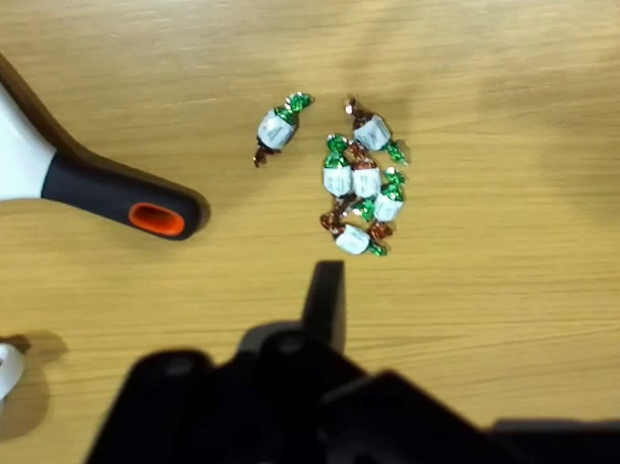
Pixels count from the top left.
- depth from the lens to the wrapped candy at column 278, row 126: 426mm
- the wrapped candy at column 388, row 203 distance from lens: 458mm
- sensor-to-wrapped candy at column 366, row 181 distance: 450mm
